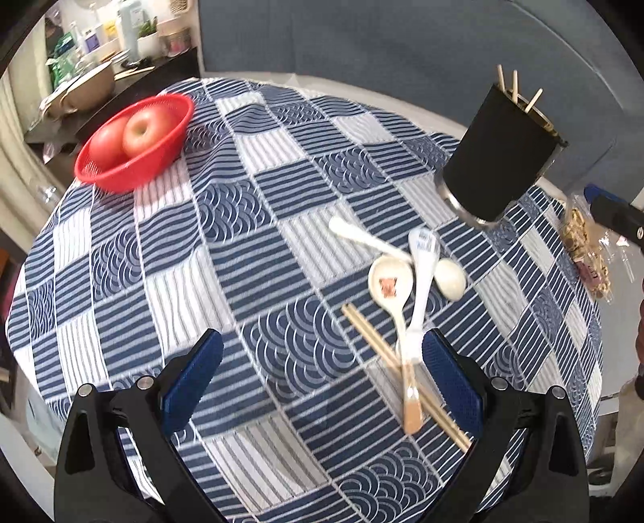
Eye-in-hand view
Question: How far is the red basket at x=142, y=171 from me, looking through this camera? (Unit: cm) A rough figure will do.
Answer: 21 cm.

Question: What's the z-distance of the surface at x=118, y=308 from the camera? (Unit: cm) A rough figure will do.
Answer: 17 cm.

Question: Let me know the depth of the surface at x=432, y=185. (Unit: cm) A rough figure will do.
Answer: 29 cm.

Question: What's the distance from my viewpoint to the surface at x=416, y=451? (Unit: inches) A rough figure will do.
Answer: 6 in.

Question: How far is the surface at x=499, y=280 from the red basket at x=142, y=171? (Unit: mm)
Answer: 428 mm.

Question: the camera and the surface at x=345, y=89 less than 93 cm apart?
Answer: Yes.

